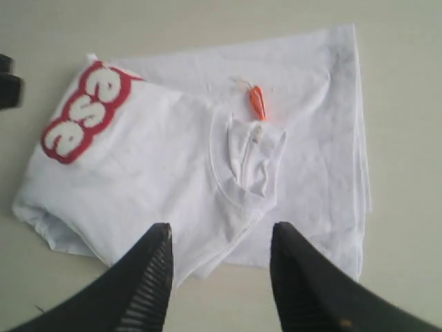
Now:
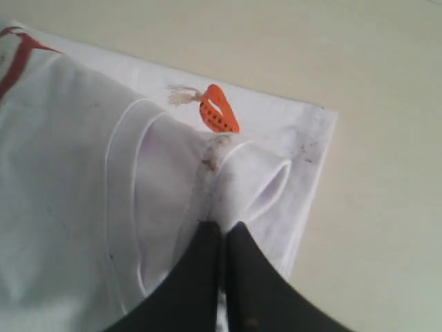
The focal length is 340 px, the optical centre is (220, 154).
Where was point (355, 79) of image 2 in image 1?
[392, 11]
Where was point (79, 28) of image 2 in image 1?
[178, 45]
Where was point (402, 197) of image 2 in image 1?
out of view
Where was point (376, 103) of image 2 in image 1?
[416, 22]
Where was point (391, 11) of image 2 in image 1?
out of view
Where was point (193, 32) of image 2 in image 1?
[256, 22]
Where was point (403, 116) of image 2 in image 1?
out of view
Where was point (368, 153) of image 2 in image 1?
[422, 58]
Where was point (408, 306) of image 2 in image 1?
out of view
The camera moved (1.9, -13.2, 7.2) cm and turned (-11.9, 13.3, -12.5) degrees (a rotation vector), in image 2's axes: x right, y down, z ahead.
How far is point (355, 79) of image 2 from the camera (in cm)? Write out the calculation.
In image 1: (392, 11)
Lens distortion: small
Corrected for the turn = (392, 11) rotated by (11.9, -13.3, 12.5) degrees = (347, -27)
Shift in y = -27 − 79 = -106 px
Pixels from centre = -27 − 154 = -181 px
Depth = (focal length × move down − pixels from centre × move ahead) ÷ shift = (340 × (-13.2) − (-181) × 7.2) ÷ (-106) = (-4488 − (-1303.2)) ÷ (-106) = -3184.8 ÷ (-106) = 30.0 cm
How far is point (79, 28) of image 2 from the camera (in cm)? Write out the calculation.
In image 1: (178, 45)
Lens distortion: small
Corrected for the turn = (178, 45) rotated by (11.9, -13.3, 12.5) degrees = (123, -65)
Shift in y = -65 − 28 = -93 px
Pixels from centre = -65 − 154 = -219 px
Depth = (focal length × move down − pixels from centre × move ahead) ÷ shift = (340 × (-13.2) − (-219) × 7.2) ÷ (-93) = (-4488 − (-1576.8)) ÷ (-93) = -2911.2 ÷ (-93) = 31.3 cm
